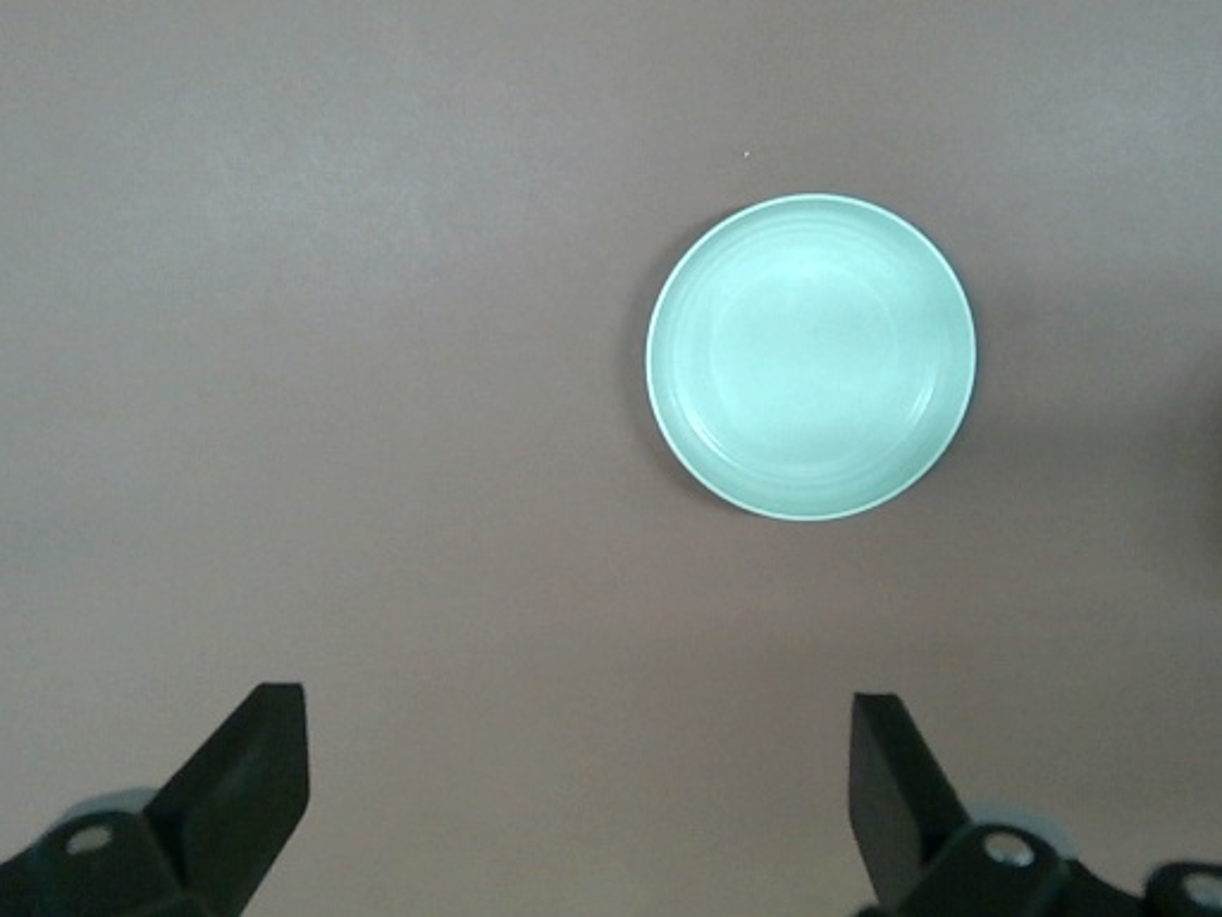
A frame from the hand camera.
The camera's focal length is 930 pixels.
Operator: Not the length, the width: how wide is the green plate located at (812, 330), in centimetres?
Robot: Roughly 18.4 cm.
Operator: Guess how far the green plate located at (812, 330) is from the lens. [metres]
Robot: 0.536 m.
